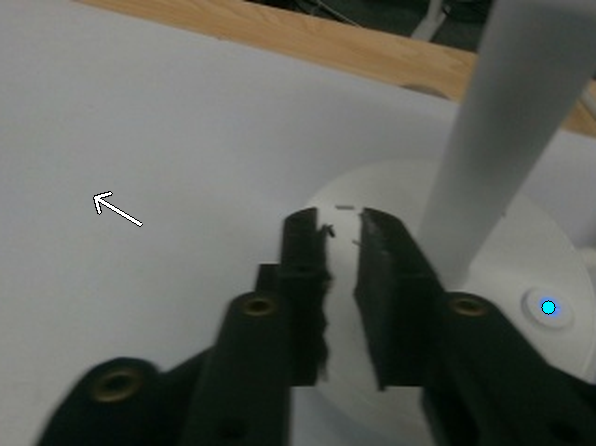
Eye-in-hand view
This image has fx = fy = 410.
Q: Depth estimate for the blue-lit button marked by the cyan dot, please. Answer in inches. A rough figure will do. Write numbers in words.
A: six inches
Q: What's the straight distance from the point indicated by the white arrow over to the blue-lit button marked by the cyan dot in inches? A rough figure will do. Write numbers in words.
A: eight inches
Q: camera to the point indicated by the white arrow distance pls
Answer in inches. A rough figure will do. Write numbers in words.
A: eight inches
